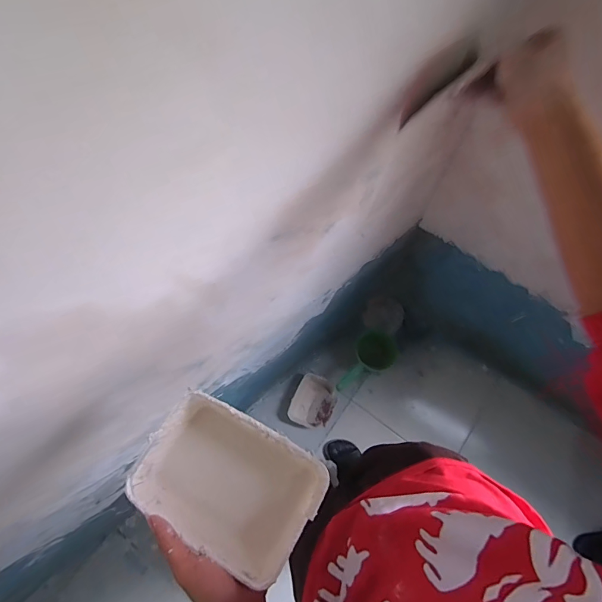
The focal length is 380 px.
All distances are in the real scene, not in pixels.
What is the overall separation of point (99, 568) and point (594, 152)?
5.620 feet

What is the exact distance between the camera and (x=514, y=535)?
285 mm

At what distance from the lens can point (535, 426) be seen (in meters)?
1.259

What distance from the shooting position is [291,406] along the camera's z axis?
1321 mm

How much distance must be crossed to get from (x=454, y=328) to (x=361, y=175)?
3.199 ft

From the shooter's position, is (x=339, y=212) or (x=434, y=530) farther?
(x=339, y=212)

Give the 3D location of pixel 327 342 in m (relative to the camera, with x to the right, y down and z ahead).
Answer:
(0.097, 0.153, 1.397)

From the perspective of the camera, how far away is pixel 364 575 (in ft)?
1.283

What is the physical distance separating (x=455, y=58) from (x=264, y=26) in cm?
27.6

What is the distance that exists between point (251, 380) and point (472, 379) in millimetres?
787

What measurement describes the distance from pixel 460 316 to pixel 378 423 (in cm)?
46.9

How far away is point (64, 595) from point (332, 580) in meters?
1.284

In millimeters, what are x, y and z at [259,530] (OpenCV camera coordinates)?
(-43, 239, 399)

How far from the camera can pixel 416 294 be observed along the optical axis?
134.5 cm

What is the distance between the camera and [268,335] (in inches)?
30.61

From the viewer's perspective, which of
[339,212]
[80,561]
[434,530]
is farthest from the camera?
[80,561]

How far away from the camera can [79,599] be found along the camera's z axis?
125.5 centimetres

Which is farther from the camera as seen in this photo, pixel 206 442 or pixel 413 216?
pixel 413 216

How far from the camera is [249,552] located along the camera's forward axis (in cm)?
38.0

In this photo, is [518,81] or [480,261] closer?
[518,81]

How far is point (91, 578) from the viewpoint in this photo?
129.0 centimetres

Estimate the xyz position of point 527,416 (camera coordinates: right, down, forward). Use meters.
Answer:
(0.752, 0.383, 1.272)

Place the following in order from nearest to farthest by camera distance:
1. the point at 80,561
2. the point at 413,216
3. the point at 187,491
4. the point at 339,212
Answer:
the point at 187,491 → the point at 339,212 → the point at 413,216 → the point at 80,561
